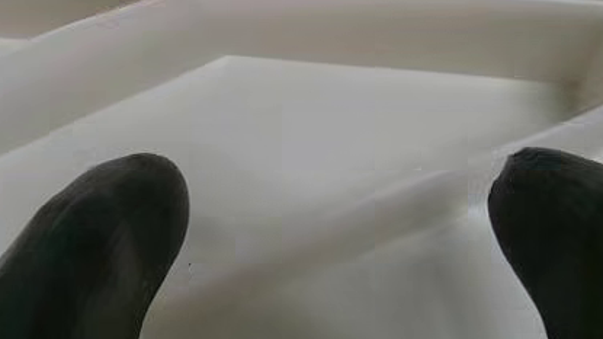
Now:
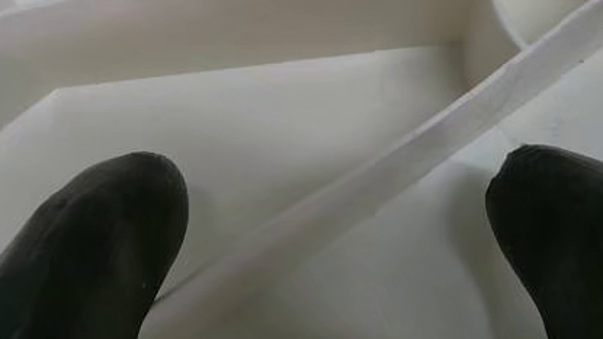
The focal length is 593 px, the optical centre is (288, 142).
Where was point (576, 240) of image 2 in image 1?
on the gripper
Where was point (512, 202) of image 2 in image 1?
on the gripper
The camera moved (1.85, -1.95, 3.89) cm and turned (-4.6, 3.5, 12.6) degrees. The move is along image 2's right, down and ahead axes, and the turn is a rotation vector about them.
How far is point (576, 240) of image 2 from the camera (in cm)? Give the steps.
Match in image 1: it moves with the camera, so can't triangulate
Depth ≈ 7.7 cm
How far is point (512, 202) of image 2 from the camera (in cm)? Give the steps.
Match in image 1: it moves with the camera, so can't triangulate
Depth ≈ 9.4 cm
